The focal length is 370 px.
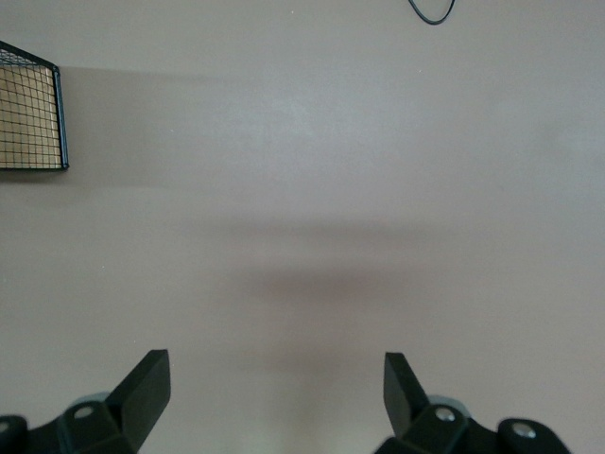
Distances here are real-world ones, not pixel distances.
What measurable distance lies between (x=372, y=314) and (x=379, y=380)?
4.81 inches

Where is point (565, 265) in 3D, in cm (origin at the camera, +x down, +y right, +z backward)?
(6.1, 43.0, -59.7)

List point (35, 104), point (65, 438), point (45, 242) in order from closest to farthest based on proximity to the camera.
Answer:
point (65, 438) < point (35, 104) < point (45, 242)

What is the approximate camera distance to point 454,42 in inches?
21.45

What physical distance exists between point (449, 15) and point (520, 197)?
29.9 centimetres

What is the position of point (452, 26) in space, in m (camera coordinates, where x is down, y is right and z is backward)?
(-0.301, 0.220, -0.541)

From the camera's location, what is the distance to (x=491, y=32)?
0.542 m

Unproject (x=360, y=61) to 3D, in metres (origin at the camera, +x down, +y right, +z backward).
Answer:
(-0.253, 0.084, -0.551)

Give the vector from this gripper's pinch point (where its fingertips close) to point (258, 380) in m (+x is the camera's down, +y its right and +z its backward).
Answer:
(0.205, -0.070, -0.470)

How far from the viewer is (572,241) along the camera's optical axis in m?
0.591

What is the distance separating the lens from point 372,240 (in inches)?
23.40

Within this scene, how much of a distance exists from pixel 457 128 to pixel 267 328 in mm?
445

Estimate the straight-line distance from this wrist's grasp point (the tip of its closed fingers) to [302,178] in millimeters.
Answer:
438

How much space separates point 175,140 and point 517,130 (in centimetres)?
53.4

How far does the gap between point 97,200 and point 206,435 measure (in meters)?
0.451

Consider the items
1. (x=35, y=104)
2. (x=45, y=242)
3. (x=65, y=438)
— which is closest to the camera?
(x=65, y=438)

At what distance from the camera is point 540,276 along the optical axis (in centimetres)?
60.1

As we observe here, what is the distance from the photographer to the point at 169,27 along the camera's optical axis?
1.788 ft

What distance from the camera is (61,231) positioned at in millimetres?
595

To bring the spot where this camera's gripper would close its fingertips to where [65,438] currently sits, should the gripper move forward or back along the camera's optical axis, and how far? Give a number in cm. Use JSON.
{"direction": "back", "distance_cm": 6.7}

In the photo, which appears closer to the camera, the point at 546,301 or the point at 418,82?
the point at 418,82

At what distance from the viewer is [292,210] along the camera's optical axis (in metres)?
0.587

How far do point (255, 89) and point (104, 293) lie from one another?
41.9 centimetres

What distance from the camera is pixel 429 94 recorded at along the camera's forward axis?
1.829ft

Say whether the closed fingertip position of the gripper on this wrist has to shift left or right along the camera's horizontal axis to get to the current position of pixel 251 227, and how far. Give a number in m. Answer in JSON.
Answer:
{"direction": "left", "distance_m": 0.075}

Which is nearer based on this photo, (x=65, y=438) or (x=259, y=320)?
(x=65, y=438)
